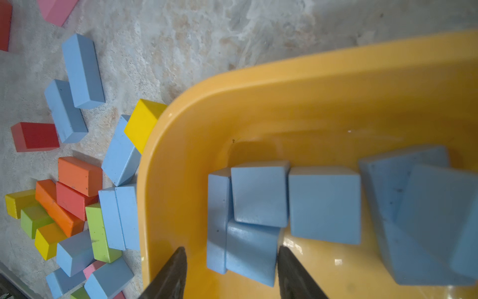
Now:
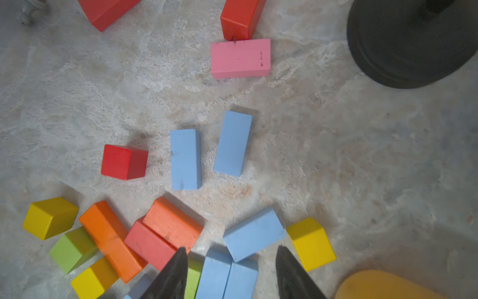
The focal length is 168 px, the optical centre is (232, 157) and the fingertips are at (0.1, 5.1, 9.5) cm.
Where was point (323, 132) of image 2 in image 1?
[144, 2]
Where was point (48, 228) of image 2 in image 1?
[16, 209]
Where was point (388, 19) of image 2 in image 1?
out of view
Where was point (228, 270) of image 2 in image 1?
[115, 195]
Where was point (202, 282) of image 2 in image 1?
[104, 215]
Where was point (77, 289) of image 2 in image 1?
[39, 249]
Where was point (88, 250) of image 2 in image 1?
[38, 218]
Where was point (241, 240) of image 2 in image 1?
[111, 161]
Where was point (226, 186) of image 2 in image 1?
[102, 120]
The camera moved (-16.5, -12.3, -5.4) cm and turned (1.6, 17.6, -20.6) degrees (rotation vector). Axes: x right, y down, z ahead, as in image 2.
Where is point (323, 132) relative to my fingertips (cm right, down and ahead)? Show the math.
Same point in image 1: (144, 2)
Lens distortion: small
Corrected for the turn = (144, 2) rotated by (-1.6, -17.6, 20.6) degrees = (145, -49)
Shift in y = -49 - 132 = -181 px
Pixels from centre = -49 - 157 = -206 px
Depth = (focal length * move down - pixels from centre * move ahead) / shift = (168 * (-12.3) - (-206) * (-5.4)) / (-181) = (-2066.4 - 1112.4) / (-181) = -3178.8 / (-181) = 17.6 cm
Right of the camera = (x - centre x) * depth / focal length = (323 - 232) * 17.6 / 168 = 9.5 cm
Down from the camera = (y - centre y) * depth / focal length = (132 - 157) * 17.6 / 168 = -2.6 cm
From the fingertips = (right, down, depth) - fingertips = (9.5, -2.6, 17.6) - (0.1, 5.1, 9.5) = (9.4, -7.7, 8.1) cm
Is that point where the fingertips would close? no
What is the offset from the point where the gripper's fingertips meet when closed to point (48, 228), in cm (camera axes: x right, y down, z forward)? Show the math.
Same point in image 1: (16, 209)
Lens distortion: small
Corrected for the turn = (16, 209) rotated by (-1.6, -17.6, 20.6) degrees = (-238, 100)
Shift in x = -238 - 48 = -286 px
Pixels from centre = -238 - 232 = -470 px
Depth = (focal length * move right - pixels from centre * move ahead) / shift = (168 * (-16.5) - (-470) * (-5.4)) / (-286) = (-2772 - 2538) / (-286) = -5310 / (-286) = 18.6 cm
Right of the camera ≈ -20.4 cm
Down from the camera ≈ 7.3 cm
From the fingertips = (right, down, depth) - fingertips = (-20.4, 7.3, 18.6) - (0.1, 5.1, 9.5) = (-20.5, 2.2, 9.1) cm
Is that point where the fingertips would close? no
